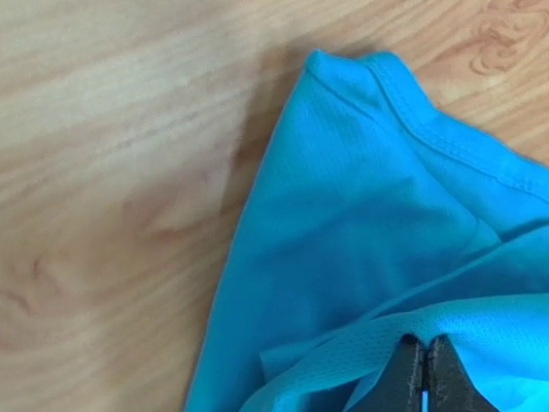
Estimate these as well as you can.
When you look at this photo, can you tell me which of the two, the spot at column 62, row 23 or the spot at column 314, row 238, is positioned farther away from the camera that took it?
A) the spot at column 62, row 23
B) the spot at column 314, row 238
B
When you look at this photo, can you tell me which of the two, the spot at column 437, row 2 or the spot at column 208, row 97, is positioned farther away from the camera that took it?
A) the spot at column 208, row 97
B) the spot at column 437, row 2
B
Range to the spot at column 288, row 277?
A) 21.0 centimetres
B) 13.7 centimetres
A
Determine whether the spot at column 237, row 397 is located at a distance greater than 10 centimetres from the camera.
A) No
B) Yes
B
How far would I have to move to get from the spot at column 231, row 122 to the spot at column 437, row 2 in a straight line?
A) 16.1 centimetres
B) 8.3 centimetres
B
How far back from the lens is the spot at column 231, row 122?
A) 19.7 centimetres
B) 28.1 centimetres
A
